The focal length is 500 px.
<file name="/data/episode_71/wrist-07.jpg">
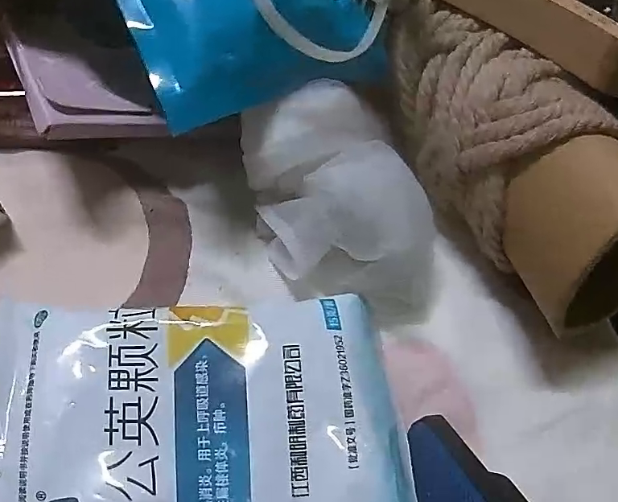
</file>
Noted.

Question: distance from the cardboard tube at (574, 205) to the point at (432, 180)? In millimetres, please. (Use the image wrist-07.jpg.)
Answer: ~43 mm

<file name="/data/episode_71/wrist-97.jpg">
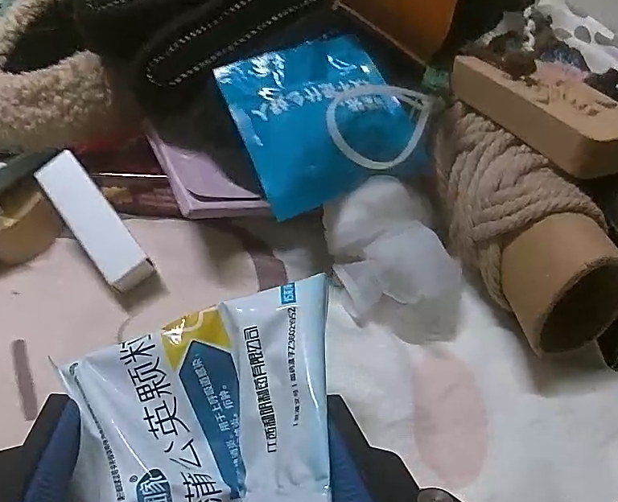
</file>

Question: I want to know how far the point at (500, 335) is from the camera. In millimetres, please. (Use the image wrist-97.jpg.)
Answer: Roughly 170 mm from the viewpoint.

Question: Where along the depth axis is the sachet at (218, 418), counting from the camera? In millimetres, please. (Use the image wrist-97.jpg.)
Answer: Around 112 mm.

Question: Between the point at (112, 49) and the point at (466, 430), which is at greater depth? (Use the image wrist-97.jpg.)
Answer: It's the point at (112, 49).

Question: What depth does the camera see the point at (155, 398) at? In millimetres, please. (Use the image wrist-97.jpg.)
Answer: It's 113 mm away.

